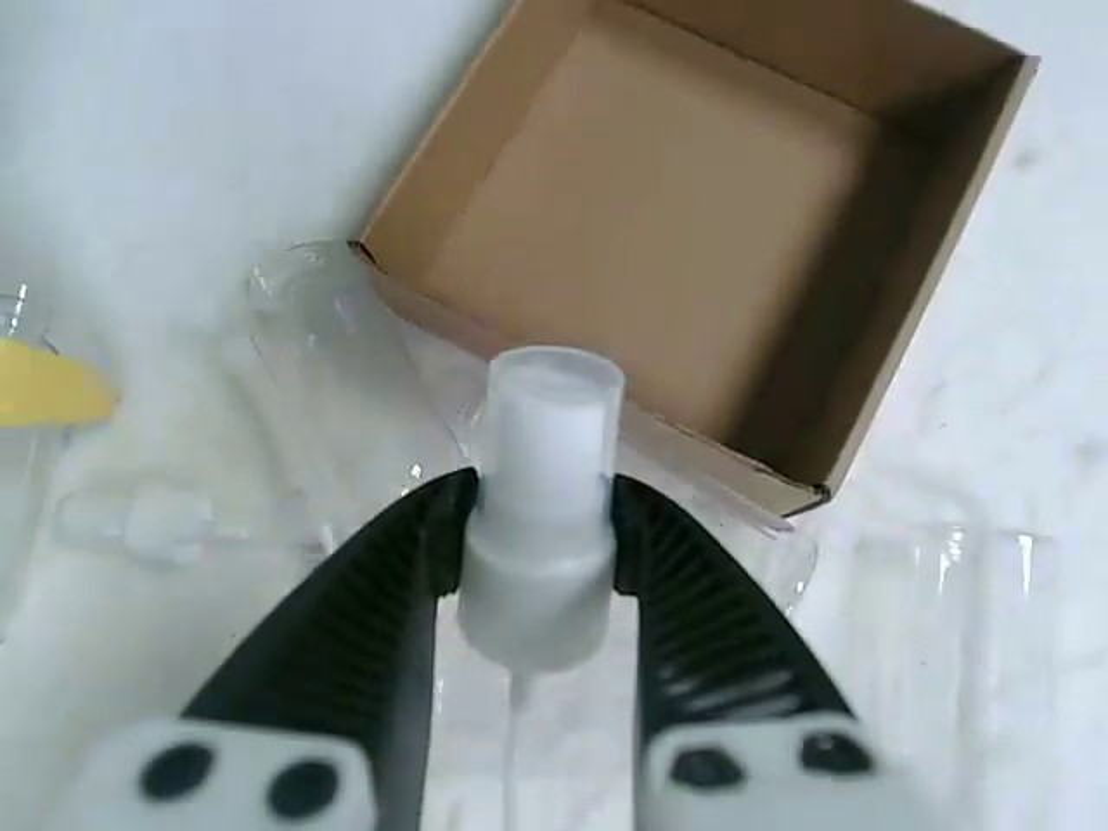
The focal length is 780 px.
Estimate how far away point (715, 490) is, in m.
0.261
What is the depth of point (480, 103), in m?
0.267
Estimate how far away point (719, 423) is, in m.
0.279
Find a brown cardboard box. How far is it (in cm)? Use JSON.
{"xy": [714, 194], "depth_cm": 30.2}
